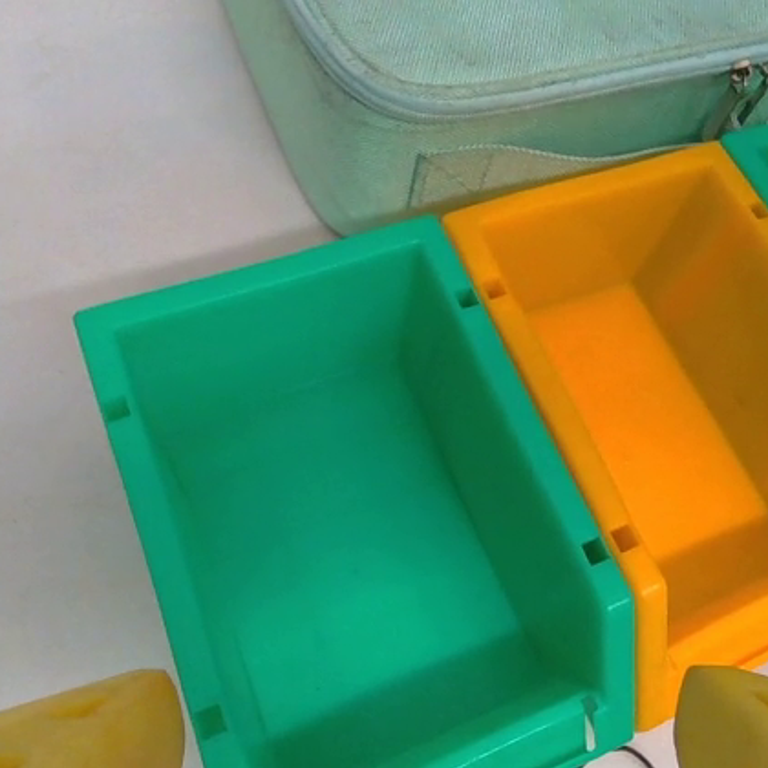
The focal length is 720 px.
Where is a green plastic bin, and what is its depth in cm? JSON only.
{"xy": [392, 593], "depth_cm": 26.7}
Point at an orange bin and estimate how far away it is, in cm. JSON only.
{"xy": [754, 465], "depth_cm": 30.0}
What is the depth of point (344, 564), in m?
0.27
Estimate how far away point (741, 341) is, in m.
0.28
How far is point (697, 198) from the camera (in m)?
0.28
